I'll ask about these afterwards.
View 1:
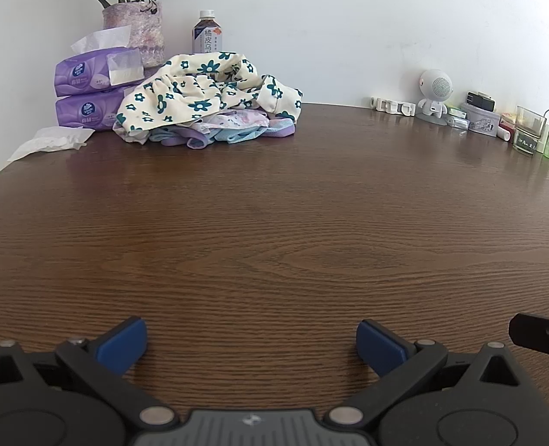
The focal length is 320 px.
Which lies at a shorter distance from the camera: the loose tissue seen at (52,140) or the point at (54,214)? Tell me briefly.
the point at (54,214)
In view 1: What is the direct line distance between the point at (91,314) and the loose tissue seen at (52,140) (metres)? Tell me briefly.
Estimated: 0.421 metres.
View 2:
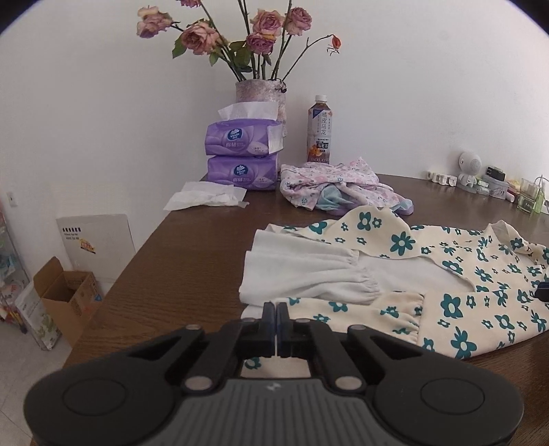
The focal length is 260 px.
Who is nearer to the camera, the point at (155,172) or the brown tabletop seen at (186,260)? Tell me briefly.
Closer: the brown tabletop seen at (186,260)
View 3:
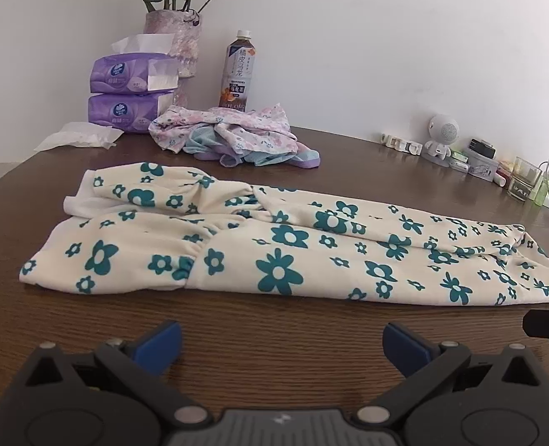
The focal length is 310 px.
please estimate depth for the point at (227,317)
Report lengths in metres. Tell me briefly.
It's roughly 0.179 metres from the lens.
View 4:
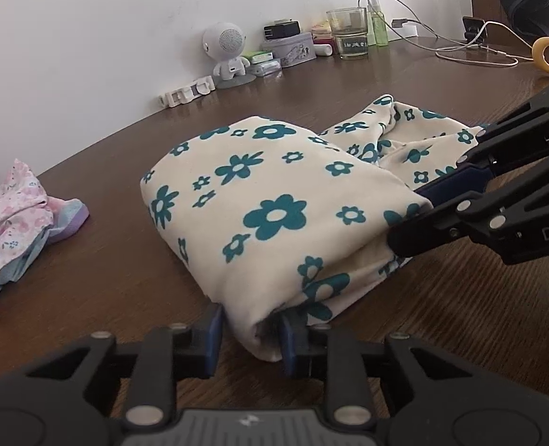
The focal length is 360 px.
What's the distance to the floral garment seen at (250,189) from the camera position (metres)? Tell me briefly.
Close to 0.186 metres.
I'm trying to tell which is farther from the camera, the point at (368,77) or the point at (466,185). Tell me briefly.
Probably the point at (368,77).
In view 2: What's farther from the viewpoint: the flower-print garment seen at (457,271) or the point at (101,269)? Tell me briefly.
Looks like the point at (101,269).
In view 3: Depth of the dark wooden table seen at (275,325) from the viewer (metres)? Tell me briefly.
0.180 metres or so.
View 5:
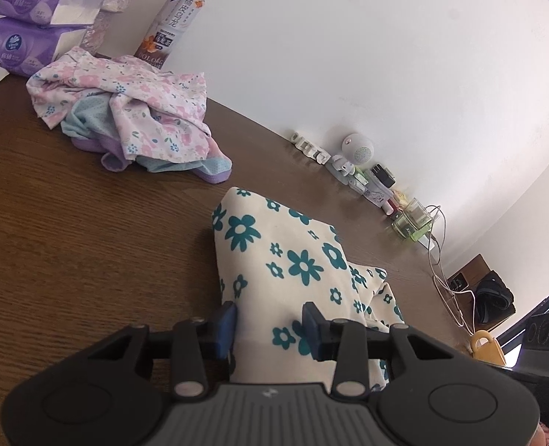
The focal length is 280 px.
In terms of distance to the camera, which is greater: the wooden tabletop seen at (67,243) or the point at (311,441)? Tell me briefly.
My answer is the wooden tabletop seen at (67,243).
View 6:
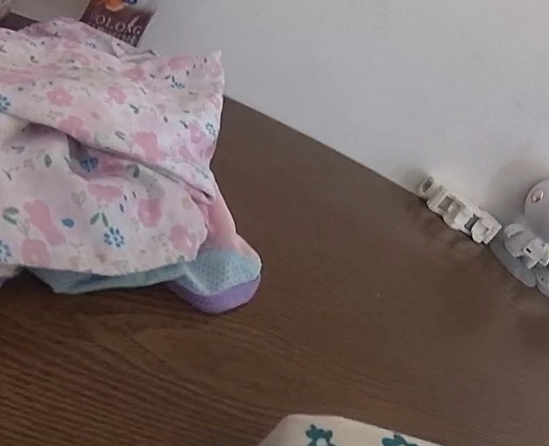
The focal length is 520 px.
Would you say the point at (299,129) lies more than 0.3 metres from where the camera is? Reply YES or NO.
YES
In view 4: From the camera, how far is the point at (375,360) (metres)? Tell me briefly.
The point at (375,360) sits about 0.094 metres away.
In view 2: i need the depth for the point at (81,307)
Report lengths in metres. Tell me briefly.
It's 0.839 metres away.
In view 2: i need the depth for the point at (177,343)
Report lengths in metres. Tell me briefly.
0.079 metres or so.
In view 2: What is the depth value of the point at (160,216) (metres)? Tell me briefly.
0.806 metres, roughly.
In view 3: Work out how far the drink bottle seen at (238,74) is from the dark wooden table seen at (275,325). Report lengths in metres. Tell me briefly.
Roughly 0.584 metres.
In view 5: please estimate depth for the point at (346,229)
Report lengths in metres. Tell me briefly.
The depth is 0.478 metres.
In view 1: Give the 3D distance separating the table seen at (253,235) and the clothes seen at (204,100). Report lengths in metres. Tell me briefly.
About 0.257 metres, straight-line.
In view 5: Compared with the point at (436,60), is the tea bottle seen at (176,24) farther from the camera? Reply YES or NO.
NO
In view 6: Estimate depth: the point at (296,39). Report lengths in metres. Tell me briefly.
Around 0.507 metres.
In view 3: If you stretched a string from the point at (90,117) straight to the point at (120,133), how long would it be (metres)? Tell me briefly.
It's about 0.076 metres.
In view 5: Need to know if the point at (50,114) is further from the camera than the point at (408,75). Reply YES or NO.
NO
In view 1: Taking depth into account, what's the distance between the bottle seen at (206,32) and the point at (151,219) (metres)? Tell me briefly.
approx 0.503 metres
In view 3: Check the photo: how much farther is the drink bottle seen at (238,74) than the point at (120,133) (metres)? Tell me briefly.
Around 0.144 metres, I think.
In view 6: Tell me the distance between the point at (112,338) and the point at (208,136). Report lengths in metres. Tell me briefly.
That's roughly 0.162 metres.
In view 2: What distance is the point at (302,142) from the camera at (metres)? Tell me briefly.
0.671 metres.
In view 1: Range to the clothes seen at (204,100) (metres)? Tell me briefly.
It's roughly 0.405 metres from the lens.
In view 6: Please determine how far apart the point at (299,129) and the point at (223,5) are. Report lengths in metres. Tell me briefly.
Roughly 0.159 metres in a straight line.
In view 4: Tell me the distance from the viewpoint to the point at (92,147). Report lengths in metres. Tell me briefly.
The depth is 0.561 metres.
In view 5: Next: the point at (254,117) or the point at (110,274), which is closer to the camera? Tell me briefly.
Should be the point at (110,274).
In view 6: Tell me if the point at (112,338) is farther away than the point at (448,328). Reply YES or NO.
NO
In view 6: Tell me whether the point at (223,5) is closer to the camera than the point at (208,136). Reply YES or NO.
NO
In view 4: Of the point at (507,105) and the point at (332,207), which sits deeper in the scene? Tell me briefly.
The point at (507,105) is further.
